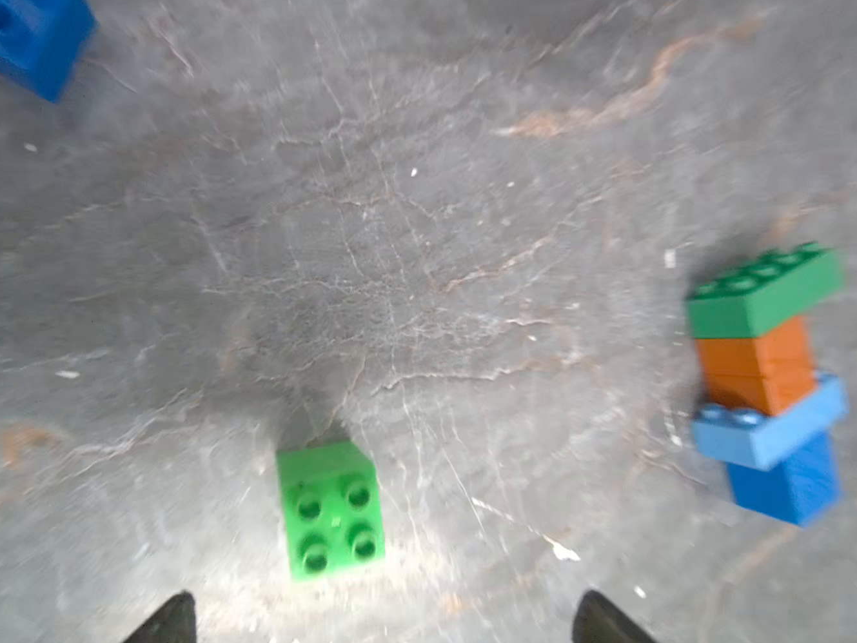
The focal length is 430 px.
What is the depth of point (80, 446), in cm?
15.4
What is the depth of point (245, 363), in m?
0.17
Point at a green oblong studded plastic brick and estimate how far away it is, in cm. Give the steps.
Position in the image: (743, 304)
Edge pixels: (748, 263), (779, 324)
Size in the image = sqrt((779 - 748)^2 + (324 - 263)^2) = 68 px
Actual size ≈ 3.3 cm
Depth = focal length * actual size / size in the image = 430 * 3.3 / 68 = 20.9 cm
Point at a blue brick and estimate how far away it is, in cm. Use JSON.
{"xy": [21, 21], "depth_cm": 12.6}
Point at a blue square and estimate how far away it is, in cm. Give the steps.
Position in the image: (791, 492)
Edge pixels: (780, 461), (801, 525)
Size in the image = sqrt((801 - 780)^2 + (525 - 461)^2) = 67 px
Actual size ≈ 3.3 cm
Depth = focal length * actual size / size in the image = 430 * 3.3 / 67 = 21.2 cm
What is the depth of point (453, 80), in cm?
18.7
